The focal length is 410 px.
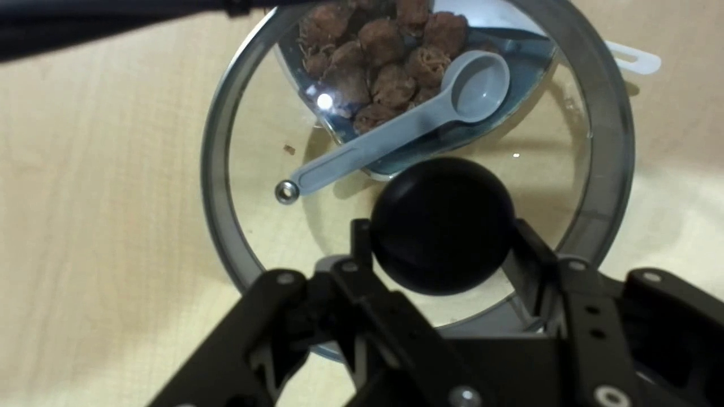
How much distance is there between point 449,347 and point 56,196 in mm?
306

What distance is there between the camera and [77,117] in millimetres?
271

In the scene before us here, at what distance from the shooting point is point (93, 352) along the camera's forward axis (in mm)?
324

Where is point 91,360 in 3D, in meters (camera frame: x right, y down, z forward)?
(-0.214, 0.123, 0.326)

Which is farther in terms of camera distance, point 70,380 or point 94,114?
point 70,380

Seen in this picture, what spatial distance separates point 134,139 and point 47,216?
84 mm

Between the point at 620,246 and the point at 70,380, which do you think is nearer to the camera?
the point at 70,380

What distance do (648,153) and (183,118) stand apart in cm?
35.9

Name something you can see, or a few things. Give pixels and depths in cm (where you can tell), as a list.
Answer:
- black knob (443, 225): 14.8 cm
- grey measuring spoon (390, 134): 26.2 cm
- glass lid (531, 170)
- blue dish (421, 149): 27.9 cm

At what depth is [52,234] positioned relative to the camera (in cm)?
29.2

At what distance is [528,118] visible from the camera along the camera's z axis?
0.315 meters

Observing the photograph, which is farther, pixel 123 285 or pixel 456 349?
pixel 123 285

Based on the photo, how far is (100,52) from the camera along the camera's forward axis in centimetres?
26.2

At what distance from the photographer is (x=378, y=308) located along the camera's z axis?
97 mm

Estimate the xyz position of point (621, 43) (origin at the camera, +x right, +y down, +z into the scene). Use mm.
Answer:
(190, -120, 308)

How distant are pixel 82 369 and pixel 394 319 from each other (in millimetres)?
344

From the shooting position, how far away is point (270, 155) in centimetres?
29.5

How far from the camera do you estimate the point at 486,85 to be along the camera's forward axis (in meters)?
0.271
